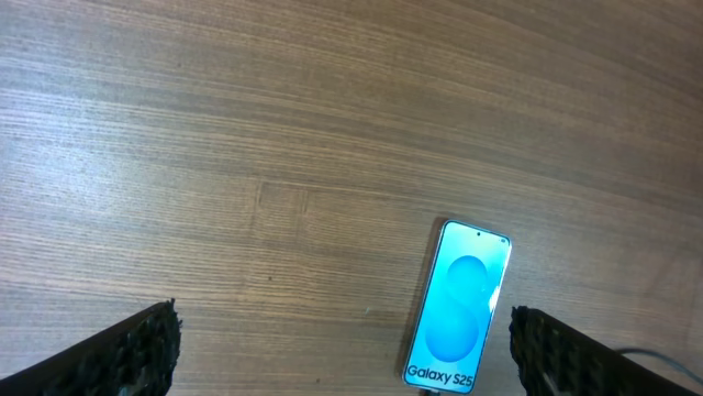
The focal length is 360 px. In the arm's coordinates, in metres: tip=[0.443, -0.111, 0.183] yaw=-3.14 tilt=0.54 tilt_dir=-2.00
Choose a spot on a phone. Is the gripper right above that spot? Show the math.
Phone: at (469, 263)
Going straight down, the gripper lands at: (292, 247)
Error right in the picture ≈ 0.155 m
Error up in the picture ≈ -0.016 m
Picture right, in the arm's axes = (cos(yaw), sin(yaw)) = (cos(-3.14), sin(-3.14)) = (-1.000, -0.002)
Picture up, in the arm's axes = (-sin(yaw), cos(yaw)) = (0.002, -1.000)
Move = error right · picture right + error up · picture up = 0.155 · (-1.000, -0.002) + (-0.016) · (0.002, -1.000) = (-0.155, 0.016) m
Goal = tip + move = (0.443, -0.111) + (-0.155, 0.016) = (0.288, -0.095) m
Distance to move = √((-0.155)² + 0.016²) = 0.156 m
Lined up (within 0.02 m)? 0.156 ≥ 0.02, so no
